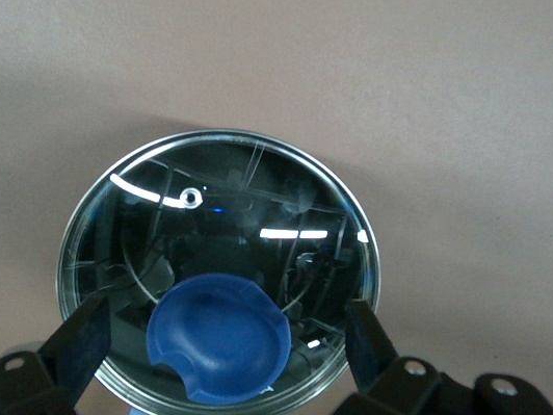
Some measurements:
Question: Is the blue plate at x=219, y=331 small enough across to fit a 14 centimeters opening? True or false?
Answer: True

Question: Of the lid at x=201, y=202 and the blue plate at x=219, y=331, which is a longer way from the camera? Answer in a sentence.
Answer: Ranking the lid at x=201, y=202 and the blue plate at x=219, y=331 by depth, the farther comes out as the lid.

